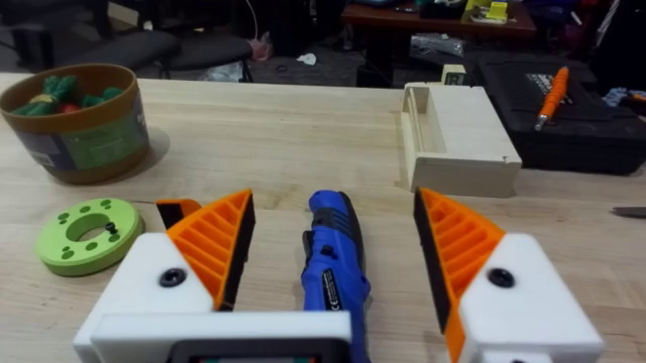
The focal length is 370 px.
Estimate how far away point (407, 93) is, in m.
0.553
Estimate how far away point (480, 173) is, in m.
0.407
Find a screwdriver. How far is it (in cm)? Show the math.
Position in the image: (334, 257)
Edges: (301, 276), (366, 276)
Span in pixels = 366 − 301 = 65 px
True span ≈ 5.4 cm
Depth = focal length × true span ÷ span in pixels = 370 × 5.4 ÷ 65 = 30.7 cm
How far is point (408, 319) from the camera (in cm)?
30.8
